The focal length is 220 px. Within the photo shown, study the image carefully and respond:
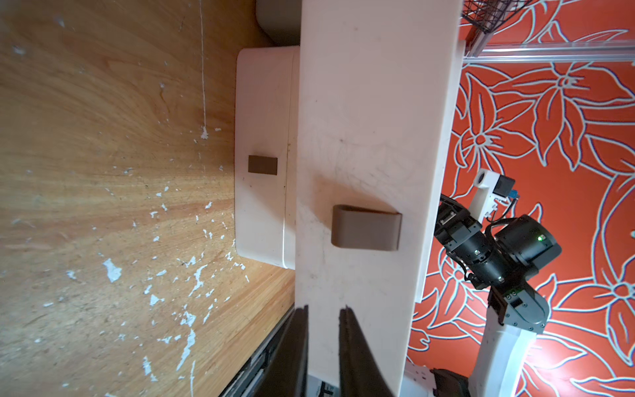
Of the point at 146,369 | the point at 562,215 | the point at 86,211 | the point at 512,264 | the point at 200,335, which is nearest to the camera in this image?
the point at 86,211

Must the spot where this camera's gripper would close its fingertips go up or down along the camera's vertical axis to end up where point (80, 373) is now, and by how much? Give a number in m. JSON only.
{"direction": "down", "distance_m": 0.077}

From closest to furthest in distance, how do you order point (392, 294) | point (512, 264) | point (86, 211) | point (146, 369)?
point (392, 294), point (86, 211), point (146, 369), point (512, 264)

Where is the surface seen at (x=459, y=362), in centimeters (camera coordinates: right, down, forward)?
(45.2, 51.6, 71.9)

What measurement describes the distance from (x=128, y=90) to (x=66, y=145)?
5.5cm

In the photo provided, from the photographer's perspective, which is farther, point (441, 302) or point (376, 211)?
point (441, 302)

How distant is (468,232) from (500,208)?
0.288 ft

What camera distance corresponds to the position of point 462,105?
27.35 inches

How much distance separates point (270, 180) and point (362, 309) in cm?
18.6

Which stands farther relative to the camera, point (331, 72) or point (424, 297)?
point (424, 297)

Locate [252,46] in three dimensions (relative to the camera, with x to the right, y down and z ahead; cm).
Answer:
(-9.1, -18.2, 29.6)

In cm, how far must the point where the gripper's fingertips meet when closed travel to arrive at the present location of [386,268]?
4.9

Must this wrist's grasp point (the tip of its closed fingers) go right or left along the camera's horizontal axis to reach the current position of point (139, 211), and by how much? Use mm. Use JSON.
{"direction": "left", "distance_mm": 154}

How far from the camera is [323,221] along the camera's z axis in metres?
0.133

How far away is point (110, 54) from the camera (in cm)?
15.7

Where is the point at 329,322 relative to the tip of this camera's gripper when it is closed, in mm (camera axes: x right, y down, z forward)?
(6, 28, 48)

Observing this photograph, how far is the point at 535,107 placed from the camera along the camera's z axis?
63.7cm

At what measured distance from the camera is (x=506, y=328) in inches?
14.66

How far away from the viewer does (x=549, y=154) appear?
0.629 meters

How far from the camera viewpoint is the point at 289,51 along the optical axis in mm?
254

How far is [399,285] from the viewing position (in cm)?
12.5

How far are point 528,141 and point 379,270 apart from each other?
0.792 meters

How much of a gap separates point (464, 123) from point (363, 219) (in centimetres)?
75.0

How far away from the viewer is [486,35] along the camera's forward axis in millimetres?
544

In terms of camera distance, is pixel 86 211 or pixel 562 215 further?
pixel 562 215

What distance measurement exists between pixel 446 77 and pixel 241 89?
0.244 metres

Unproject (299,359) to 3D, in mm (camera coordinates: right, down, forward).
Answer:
(-6, 47, 67)
